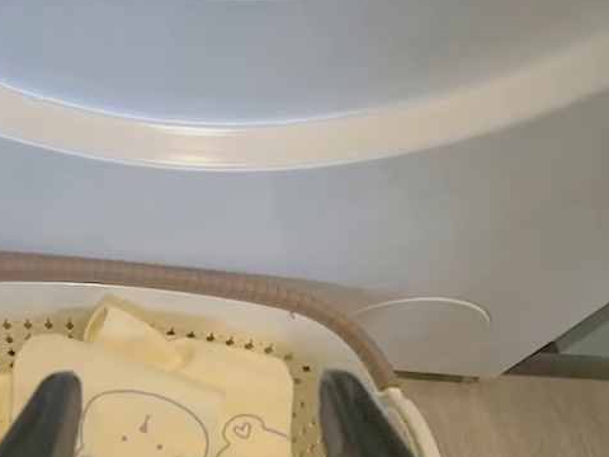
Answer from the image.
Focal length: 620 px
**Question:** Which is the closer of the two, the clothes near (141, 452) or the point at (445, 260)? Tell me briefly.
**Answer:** The clothes near (141, 452), I think.

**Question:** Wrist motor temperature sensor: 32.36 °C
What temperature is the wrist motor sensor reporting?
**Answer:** The wrist motor sensor is reporting 32.36 °C.

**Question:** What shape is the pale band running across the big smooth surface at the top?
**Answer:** It is a curved arc, like the lower part of a large circle.

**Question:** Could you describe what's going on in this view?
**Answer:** A basket with small holes in its sides and a brown rim holds pale yellow cloth items printed with simple cartoon faces. It sits in front of a smooth, light grey appliance-like surface with a curved cream band. Two dark gripper tips show at the bottom, and some wood-look floor is visible at the lower right.

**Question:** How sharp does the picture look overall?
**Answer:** The picture is rather soft and slightly blurry, especially the dark gripper tips at the bottom.

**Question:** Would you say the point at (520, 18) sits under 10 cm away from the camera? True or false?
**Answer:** False.

